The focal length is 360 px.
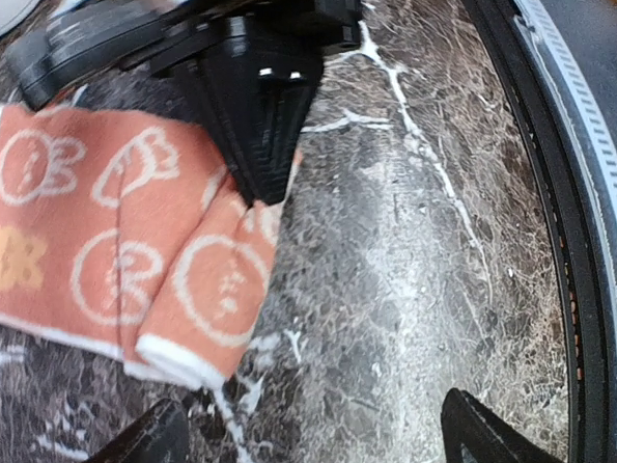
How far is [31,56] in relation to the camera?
7.1 cm

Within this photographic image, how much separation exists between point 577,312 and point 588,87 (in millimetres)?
231

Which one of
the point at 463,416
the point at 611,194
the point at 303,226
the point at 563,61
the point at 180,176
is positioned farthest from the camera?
the point at 563,61

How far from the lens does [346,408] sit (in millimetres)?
169

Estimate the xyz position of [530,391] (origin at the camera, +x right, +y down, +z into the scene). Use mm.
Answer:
(139, 100, 177)

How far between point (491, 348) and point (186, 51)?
0.735ft

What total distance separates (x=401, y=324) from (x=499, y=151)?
0.143 meters

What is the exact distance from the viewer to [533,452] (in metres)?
0.054

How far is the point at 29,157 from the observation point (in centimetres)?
17.1

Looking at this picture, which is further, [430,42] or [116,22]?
[430,42]

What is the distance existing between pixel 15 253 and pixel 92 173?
0.069m

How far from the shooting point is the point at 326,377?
0.173 m

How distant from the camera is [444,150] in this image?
0.219 metres

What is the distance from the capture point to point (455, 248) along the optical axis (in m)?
0.200

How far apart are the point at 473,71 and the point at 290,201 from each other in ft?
0.615

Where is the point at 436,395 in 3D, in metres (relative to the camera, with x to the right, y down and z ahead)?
(0.070, 0.090, 0.174)

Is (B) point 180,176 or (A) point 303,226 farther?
(A) point 303,226

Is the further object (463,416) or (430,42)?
(430,42)

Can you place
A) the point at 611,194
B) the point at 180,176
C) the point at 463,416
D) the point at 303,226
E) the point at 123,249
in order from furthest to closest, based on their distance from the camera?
the point at 611,194 → the point at 303,226 → the point at 180,176 → the point at 123,249 → the point at 463,416

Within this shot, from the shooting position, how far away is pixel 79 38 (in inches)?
3.11

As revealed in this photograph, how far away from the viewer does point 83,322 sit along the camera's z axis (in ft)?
0.509

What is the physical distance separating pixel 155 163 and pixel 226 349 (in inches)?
3.89

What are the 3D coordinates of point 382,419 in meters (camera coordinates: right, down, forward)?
(0.039, 0.100, 0.168)
